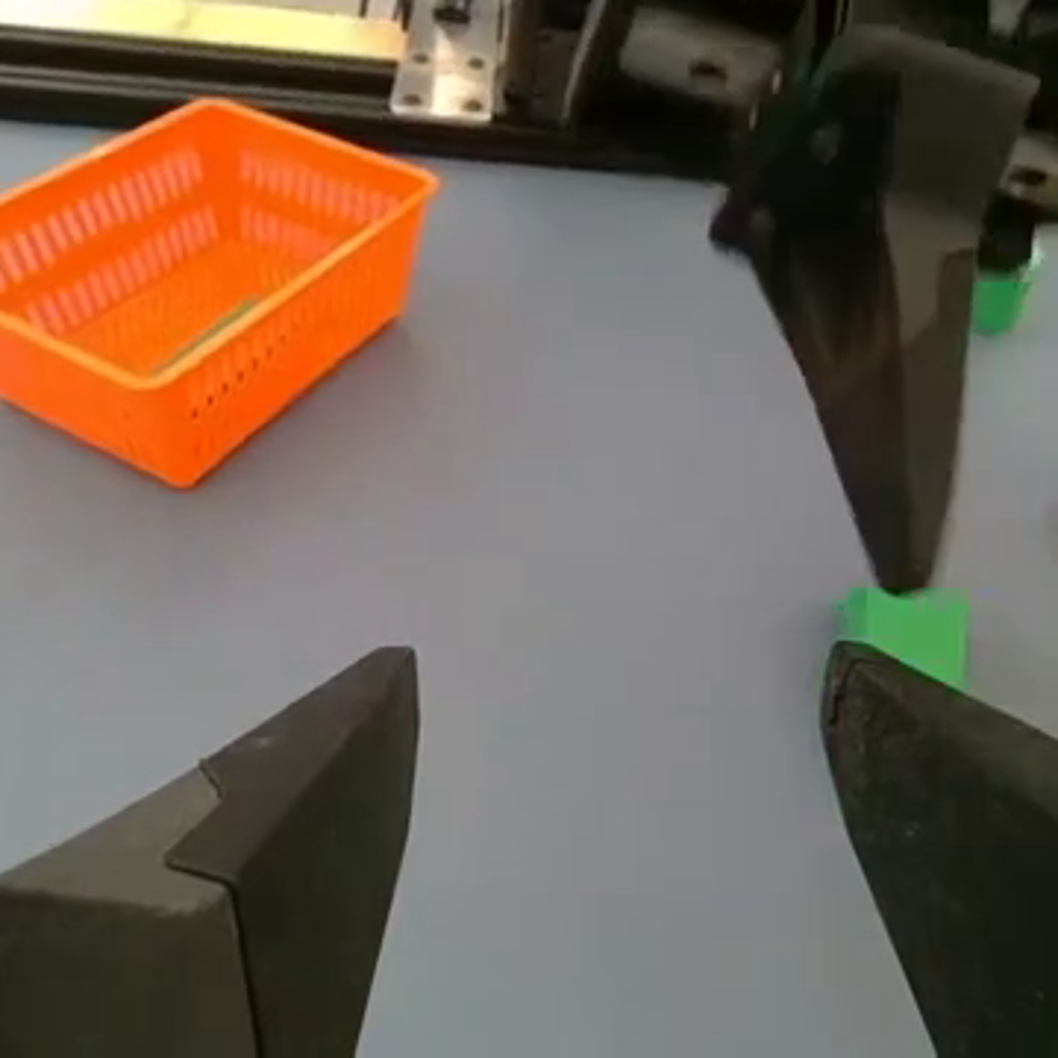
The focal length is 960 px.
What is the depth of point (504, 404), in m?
0.36
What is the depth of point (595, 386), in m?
0.37
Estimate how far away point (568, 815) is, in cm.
25.0
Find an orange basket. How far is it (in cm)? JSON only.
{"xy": [154, 292], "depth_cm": 37.9}
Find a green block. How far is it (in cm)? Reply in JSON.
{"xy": [912, 627], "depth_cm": 27.7}
